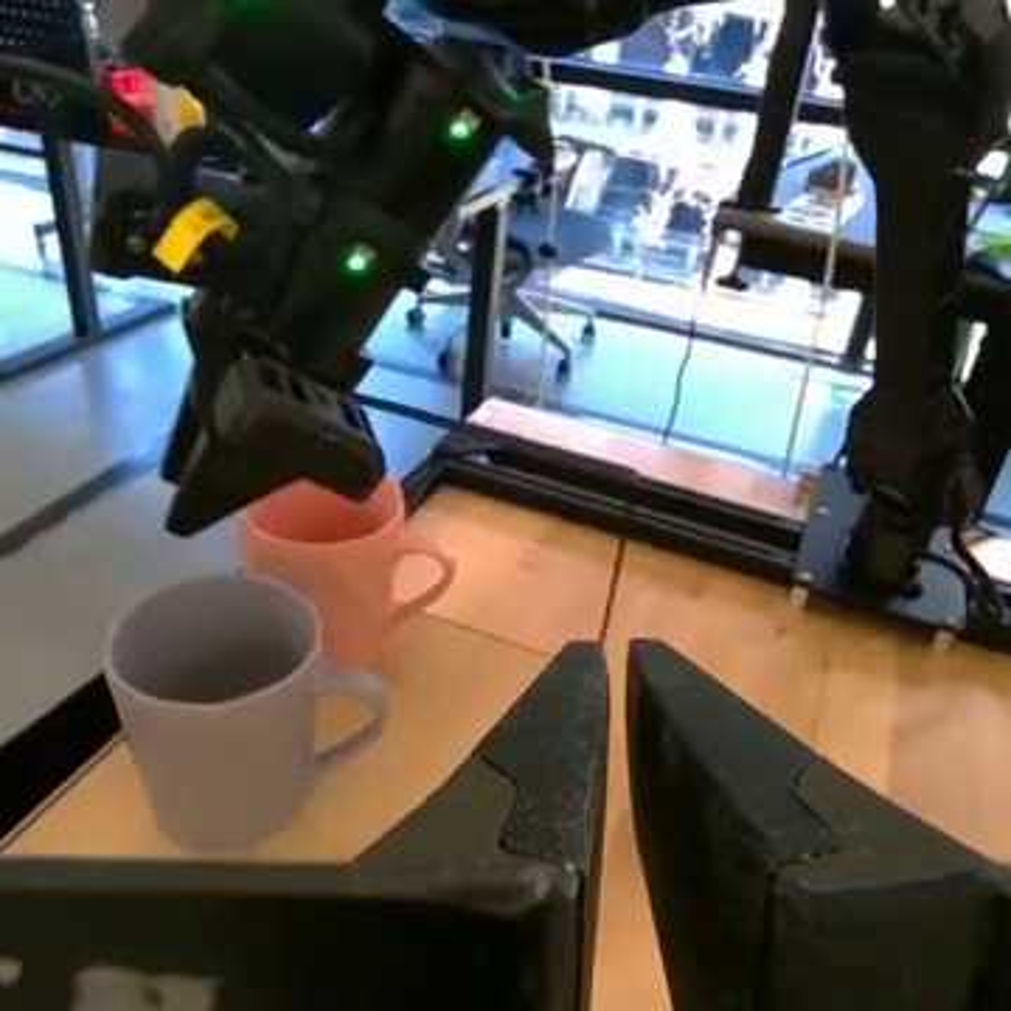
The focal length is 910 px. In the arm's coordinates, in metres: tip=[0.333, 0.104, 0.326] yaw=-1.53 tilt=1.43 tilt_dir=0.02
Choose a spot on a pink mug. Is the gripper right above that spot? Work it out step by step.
Pink mug: pixel (332, 551)
Spot straight below the gripper: below the image
Error right in the image ≈ -0.086 m
Error up in the image ≈ 0.309 m
Image right, in the arm's axes = (cos(yaw), sin(yaw)) = (cos(-1.53), sin(-1.53)) = (0.041, -0.999)
Image up, in the arm's axes = (-sin(yaw), cos(yaw)) = (0.999, 0.041)
Move = error right · image right + error up · image up = -0.086 · (0.041, -0.999) + 0.309 · (0.999, 0.041) = (0.305, 0.099) m
New position = tip + move = (0.333, 0.104) + (0.305, 0.099) = (0.638, 0.203) m
Length of the move = √(0.305² + 0.099²) = 0.321 m
Lined up (within 0.02 m)? 0.321 ≥ 0.02, so no
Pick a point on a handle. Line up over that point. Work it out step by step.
Handle: pixel (414, 605)
Spot straight below the gripper: below the image
Error right in the image ≈ -0.047 m
Error up in the image ≈ 0.363 m
Image right, in the arm's axes = (cos(yaw), sin(yaw)) = (cos(-1.53), sin(-1.53)) = (0.041, -0.999)
Image up, in the arm's axes = (-sin(yaw), cos(yaw)) = (0.999, 0.041)
Move = error right · image right + error up · image up = -0.047 · (0.041, -0.999) + 0.363 · (0.999, 0.041) = (0.361, 0.062) m
New position = tip + move = (0.333, 0.104) + (0.361, 0.062) = (0.694, 0.166) m
Length of the move = √(0.361² + 0.062²) = 0.366 m
Lined up before the move (within 0.02 m)? 0.366 ≥ 0.02, so no
